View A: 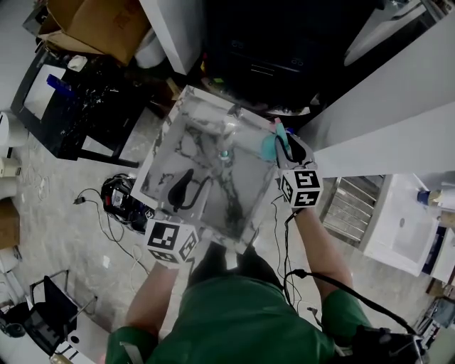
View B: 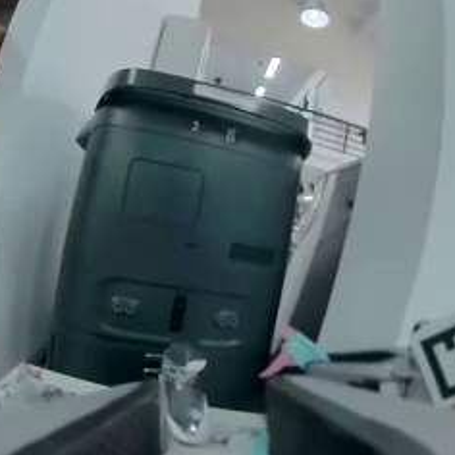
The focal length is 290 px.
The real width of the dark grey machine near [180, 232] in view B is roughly 50.8 cm.
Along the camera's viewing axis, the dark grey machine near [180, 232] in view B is 60.2 cm out.
